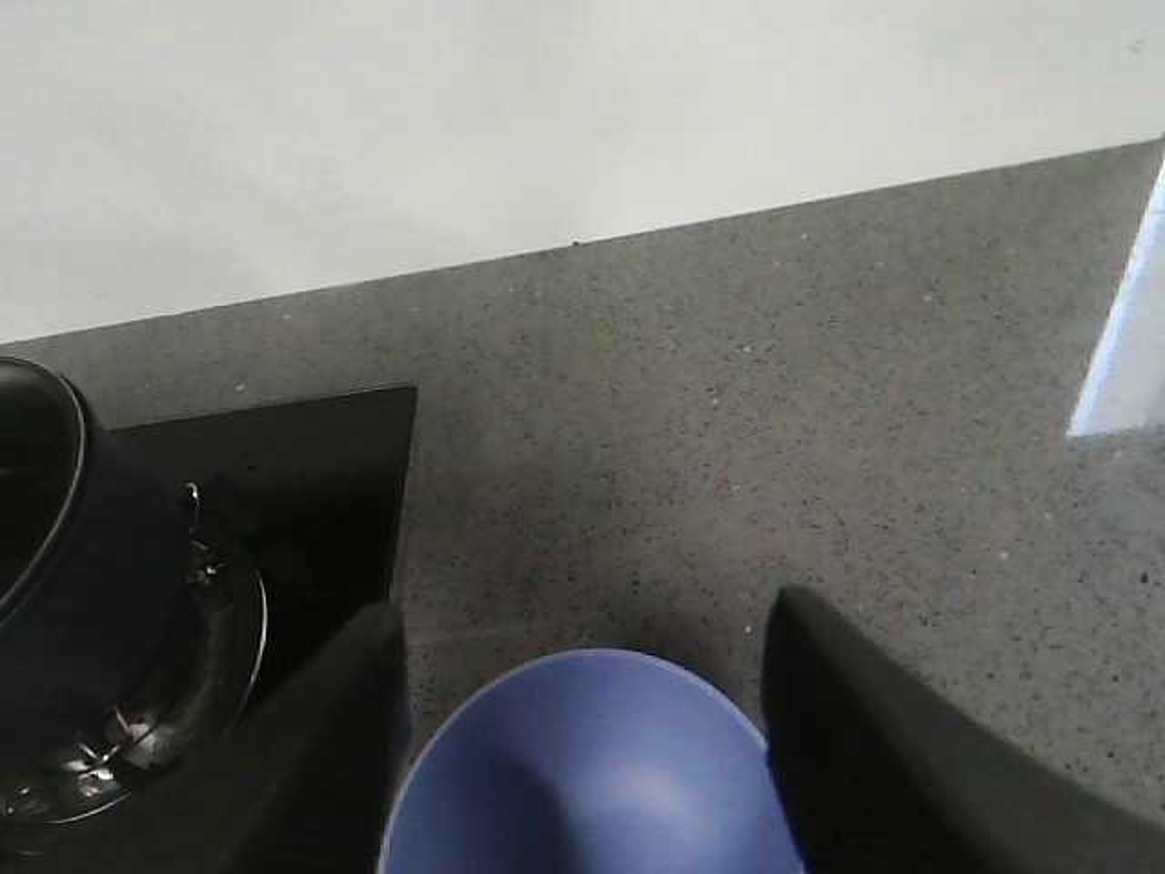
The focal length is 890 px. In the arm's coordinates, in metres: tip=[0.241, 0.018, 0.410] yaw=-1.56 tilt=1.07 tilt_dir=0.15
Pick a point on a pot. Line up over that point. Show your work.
Pot: pixel (73, 528)
Spot straight below the gripper: below the picture
Error right in the picture ≈ -0.234 m
Error up in the picture ≈ 0.143 m
Picture right, in the arm's axes = (cos(yaw), sin(yaw)) = (cos(-1.56), sin(-1.56)) = (0.011, -1.000)
Picture up, in the arm's axes = (-sin(yaw), cos(yaw)) = (1.000, 0.011)
Move = error right * picture right + error up * picture up = -0.234 * (0.011, -1.000) + 0.143 * (1.000, 0.011) = (0.140, 0.236) m
Goal = tip + move = (0.241, 0.018) + (0.140, 0.236) = (0.381, 0.254) m
Distance to move = sqrt(0.140^2 + 0.236^2) = 0.274 m
Lined up before the move (within 0.02 m)? 0.274 >= 0.02, so no
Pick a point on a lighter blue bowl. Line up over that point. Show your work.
Lighter blue bowl: pixel (592, 774)
Spot straight below the gripper: below the picture
Error right in the picture ≈ -0.065 m
Error up in the picture ≈ 0.074 m
Picture right, in the arm's axes = (cos(yaw), sin(yaw)) = (cos(-1.56), sin(-1.56)) = (0.011, -1.000)
Picture up, in the arm's axes = (-sin(yaw), cos(yaw)) = (1.000, 0.011)
Move = error right * picture right + error up * picture up = -0.065 * (0.011, -1.000) + 0.074 * (1.000, 0.011) = (0.073, 0.066) m
Goal = tip + move = (0.241, 0.018) + (0.073, 0.066) = (0.314, 0.084) m
Distance to move = sqrt(0.073^2 + 0.066^2) = 0.098 m
Lined up before the move (within 0.02 m)? 0.098 >= 0.02, so no
